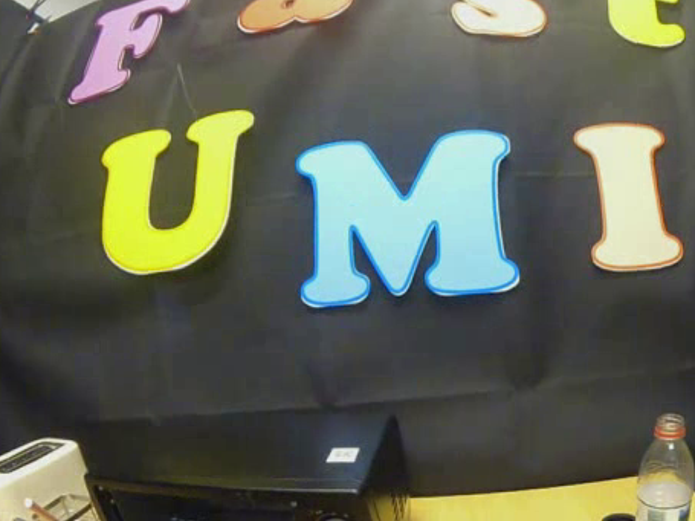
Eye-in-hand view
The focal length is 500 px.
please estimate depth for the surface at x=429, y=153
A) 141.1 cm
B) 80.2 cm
B
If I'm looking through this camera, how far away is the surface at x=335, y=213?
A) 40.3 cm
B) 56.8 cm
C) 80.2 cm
C
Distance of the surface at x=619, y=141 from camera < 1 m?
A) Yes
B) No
A
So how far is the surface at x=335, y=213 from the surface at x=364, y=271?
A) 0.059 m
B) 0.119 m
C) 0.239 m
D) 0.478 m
B
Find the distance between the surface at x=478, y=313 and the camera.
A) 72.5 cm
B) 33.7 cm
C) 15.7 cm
A
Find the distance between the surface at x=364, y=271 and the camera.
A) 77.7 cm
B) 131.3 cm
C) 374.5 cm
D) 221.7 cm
A
